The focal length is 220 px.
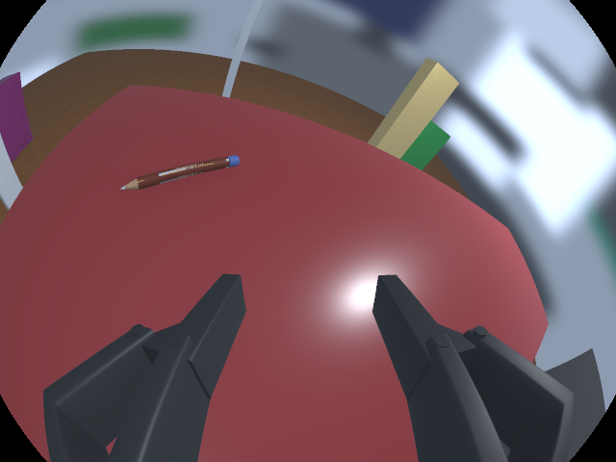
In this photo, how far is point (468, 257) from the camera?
30.3 cm

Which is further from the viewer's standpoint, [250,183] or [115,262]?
[250,183]

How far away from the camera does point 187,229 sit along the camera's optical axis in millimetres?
138

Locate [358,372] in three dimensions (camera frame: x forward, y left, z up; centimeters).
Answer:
(12.6, -3.5, -9.9)

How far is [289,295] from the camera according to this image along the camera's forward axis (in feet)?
0.47

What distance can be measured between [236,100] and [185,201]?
0.740ft

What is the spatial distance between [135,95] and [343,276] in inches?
14.45

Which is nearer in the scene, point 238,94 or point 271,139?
point 271,139

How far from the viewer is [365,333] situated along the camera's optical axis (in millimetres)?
147

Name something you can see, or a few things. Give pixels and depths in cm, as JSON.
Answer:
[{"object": "pen", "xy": [181, 172], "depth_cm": 15.3}]

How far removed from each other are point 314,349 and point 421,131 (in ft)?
6.87

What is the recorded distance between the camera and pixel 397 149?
182.8 centimetres

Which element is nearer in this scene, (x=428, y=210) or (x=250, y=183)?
(x=250, y=183)

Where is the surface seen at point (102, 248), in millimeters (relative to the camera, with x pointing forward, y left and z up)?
(99, 138, -12)

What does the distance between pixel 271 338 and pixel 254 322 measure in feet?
0.05

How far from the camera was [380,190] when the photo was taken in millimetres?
286

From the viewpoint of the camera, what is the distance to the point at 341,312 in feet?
0.49

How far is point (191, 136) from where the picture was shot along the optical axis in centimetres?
19.6
